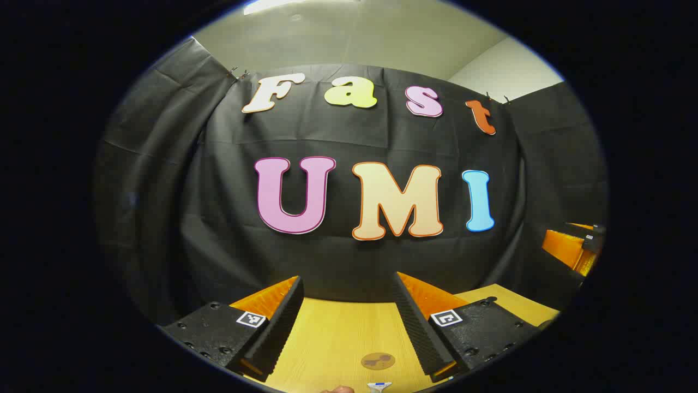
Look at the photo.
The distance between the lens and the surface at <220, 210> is 0.589 meters.
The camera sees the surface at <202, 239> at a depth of 0.550 meters.
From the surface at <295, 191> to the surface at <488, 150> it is 0.843 meters.
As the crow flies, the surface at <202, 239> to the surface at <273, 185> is 0.457 meters.
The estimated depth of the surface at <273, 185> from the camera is 0.584 meters.
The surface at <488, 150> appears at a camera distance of 0.565 meters.
